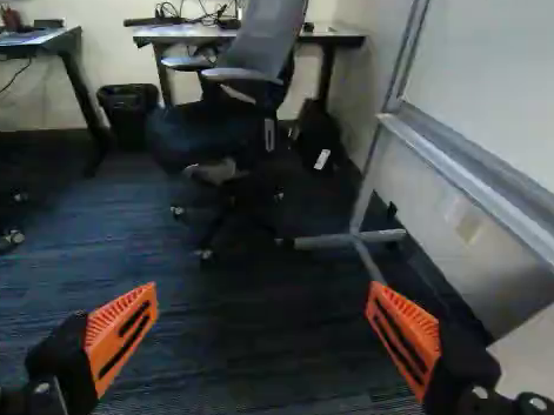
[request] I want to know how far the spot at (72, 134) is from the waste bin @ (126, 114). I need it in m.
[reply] Around 0.61 metres
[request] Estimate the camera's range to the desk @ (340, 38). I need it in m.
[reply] Around 1.64 metres
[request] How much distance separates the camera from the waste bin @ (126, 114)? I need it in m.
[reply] Around 1.86 metres
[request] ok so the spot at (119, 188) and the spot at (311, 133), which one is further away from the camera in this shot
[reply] The spot at (311, 133)
